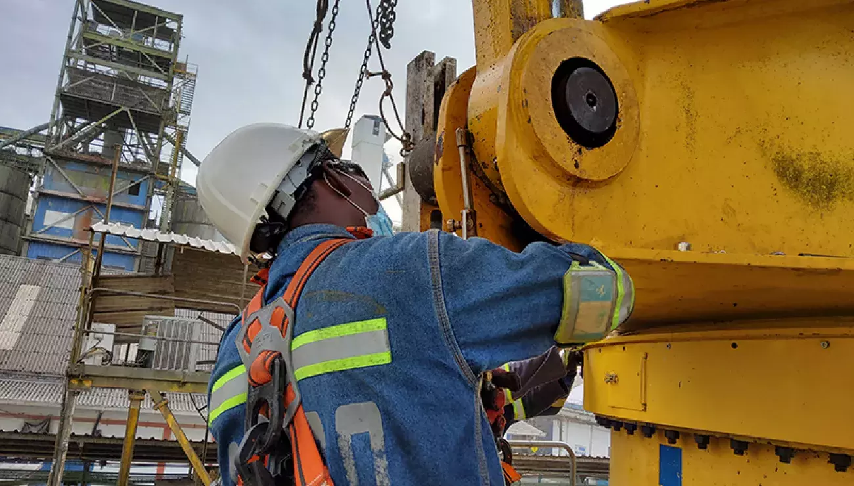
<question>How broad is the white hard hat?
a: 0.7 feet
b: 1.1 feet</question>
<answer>a</answer>
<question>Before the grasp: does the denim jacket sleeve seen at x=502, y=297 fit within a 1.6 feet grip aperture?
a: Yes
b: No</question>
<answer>a</answer>
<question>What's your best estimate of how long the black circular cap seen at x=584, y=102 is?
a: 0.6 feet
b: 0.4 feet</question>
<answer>a</answer>
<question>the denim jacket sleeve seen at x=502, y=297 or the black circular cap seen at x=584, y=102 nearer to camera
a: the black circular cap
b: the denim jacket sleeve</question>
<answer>b</answer>
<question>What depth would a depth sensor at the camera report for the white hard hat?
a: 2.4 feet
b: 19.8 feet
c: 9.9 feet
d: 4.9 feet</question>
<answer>d</answer>
